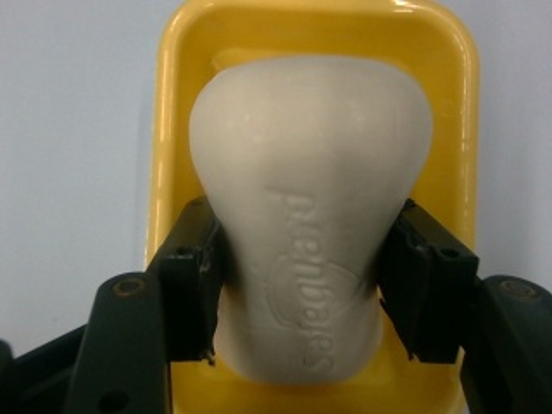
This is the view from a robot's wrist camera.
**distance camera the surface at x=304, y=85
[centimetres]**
6.6

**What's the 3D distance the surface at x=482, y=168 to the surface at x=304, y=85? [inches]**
4.4

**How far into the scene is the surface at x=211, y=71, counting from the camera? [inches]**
4.8

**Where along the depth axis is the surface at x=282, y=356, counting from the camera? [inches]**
3.1

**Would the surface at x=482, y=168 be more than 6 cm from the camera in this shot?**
yes

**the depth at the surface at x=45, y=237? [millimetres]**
134

